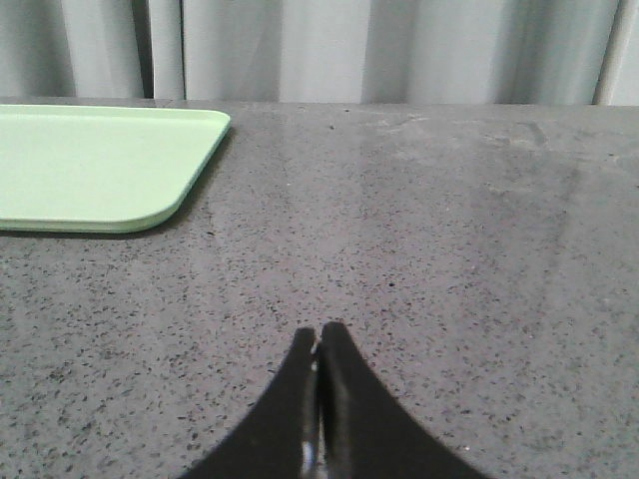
* **the spot at pixel [113, 243] distance to camera:** 306 mm
* **distance from camera to the spot at pixel [490, 392]:** 204 mm
* **the spot at pixel [479, 69] depth estimate:** 618 mm
